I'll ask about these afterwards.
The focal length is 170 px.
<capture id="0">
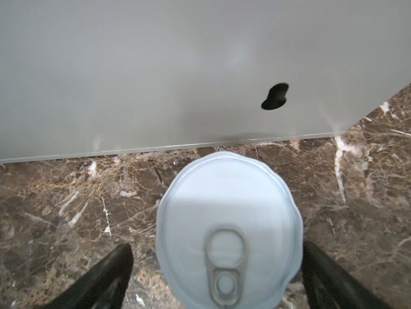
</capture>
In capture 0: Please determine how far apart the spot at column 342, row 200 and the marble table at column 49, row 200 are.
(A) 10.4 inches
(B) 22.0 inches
A

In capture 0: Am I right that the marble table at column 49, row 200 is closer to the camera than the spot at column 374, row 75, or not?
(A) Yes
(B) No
B

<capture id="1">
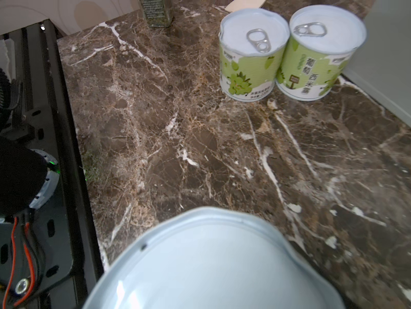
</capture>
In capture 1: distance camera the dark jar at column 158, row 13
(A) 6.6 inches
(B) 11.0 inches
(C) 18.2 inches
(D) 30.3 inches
B

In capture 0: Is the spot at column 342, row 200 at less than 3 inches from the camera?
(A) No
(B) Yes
A

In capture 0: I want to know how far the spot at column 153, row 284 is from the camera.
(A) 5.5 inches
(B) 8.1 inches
A

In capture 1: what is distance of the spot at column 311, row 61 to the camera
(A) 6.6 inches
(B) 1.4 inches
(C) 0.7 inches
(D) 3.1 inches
A

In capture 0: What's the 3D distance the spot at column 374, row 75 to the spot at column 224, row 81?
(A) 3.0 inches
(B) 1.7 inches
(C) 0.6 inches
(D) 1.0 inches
A

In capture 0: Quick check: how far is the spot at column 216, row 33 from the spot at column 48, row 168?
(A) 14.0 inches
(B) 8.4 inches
B

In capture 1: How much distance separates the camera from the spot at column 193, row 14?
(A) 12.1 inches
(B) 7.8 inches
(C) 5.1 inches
A

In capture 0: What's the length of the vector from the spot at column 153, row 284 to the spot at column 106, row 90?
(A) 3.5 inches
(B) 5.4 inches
B

